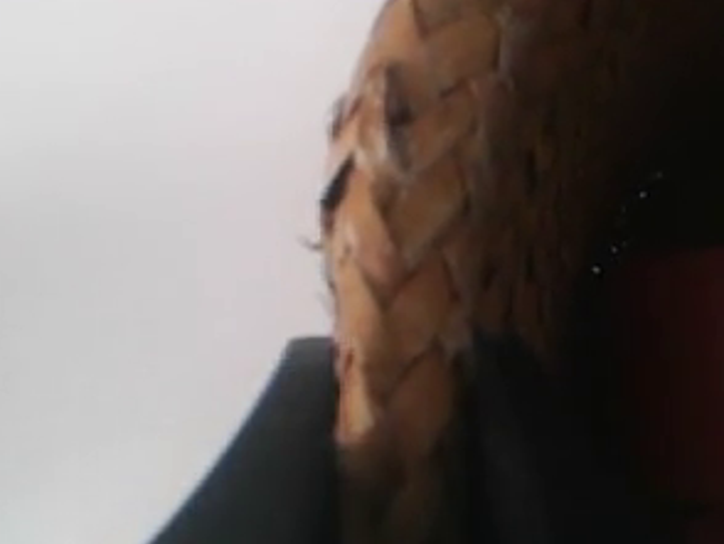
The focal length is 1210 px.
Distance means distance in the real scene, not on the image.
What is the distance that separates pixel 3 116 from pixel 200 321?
89 millimetres

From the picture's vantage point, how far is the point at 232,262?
0.34 meters

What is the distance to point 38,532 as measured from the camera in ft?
1.10

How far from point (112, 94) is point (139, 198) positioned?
0.03 m

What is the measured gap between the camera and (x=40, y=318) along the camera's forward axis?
34.7cm

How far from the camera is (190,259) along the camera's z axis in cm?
34.6

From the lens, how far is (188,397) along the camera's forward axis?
1.108 feet

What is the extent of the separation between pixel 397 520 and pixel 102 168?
0.28 metres

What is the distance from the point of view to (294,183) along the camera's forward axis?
1.142 feet

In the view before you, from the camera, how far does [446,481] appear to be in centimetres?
9.5

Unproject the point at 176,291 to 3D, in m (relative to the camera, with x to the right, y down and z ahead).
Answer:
(-0.052, 0.005, 0.345)

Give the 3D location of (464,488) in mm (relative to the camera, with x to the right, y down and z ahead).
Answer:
(8, 16, 96)

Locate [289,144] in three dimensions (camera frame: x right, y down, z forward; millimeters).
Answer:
(-21, -37, 351)

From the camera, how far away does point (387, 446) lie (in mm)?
94

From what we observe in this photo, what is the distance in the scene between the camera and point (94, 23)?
0.37 meters
